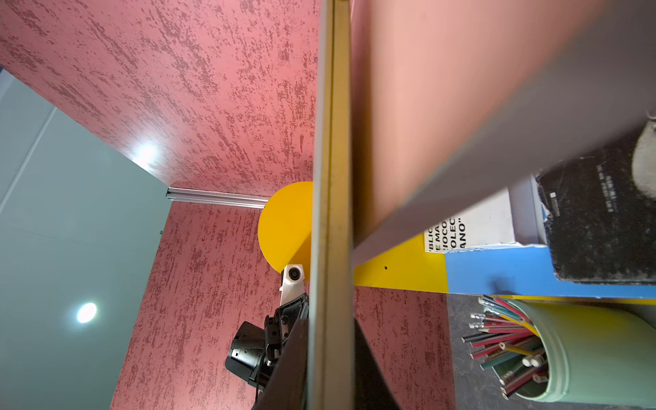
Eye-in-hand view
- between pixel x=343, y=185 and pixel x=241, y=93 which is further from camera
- pixel x=241, y=93
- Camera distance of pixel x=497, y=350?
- 334 mm
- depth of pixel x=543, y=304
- 299 mm
